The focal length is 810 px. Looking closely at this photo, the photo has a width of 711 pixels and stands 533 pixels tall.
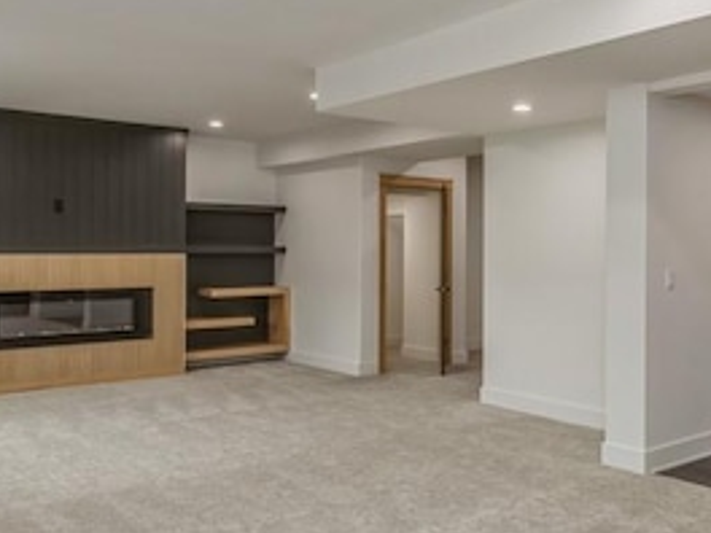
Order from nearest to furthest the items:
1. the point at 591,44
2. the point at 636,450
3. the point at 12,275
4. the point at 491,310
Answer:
the point at 591,44 < the point at 636,450 < the point at 491,310 < the point at 12,275

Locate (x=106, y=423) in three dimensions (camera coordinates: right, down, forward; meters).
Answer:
(-1.80, 1.18, 6.85)

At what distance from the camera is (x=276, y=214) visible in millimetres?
10433

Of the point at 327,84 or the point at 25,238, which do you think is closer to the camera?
the point at 327,84

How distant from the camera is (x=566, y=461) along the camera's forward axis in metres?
4.98

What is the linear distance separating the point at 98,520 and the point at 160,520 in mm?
301

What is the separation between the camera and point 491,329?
703 centimetres

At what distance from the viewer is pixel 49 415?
729 centimetres

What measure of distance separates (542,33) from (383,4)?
878 millimetres

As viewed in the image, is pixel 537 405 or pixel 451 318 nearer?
pixel 537 405

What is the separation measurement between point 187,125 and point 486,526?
638 centimetres

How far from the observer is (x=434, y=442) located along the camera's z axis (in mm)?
5652

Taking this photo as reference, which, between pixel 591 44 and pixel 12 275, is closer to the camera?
pixel 591 44

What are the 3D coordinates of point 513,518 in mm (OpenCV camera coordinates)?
(786, 1241, 3997)

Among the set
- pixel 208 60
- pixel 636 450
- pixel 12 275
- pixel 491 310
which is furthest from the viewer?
pixel 12 275

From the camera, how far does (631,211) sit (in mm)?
4725

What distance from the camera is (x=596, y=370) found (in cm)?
607

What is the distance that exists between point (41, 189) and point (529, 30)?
605 centimetres

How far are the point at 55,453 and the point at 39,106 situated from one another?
3.77 meters

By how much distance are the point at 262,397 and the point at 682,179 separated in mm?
4385

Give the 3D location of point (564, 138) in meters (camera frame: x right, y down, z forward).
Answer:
(1.68, -1.03, 6.35)

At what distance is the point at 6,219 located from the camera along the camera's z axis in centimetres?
868

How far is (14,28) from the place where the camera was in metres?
5.41
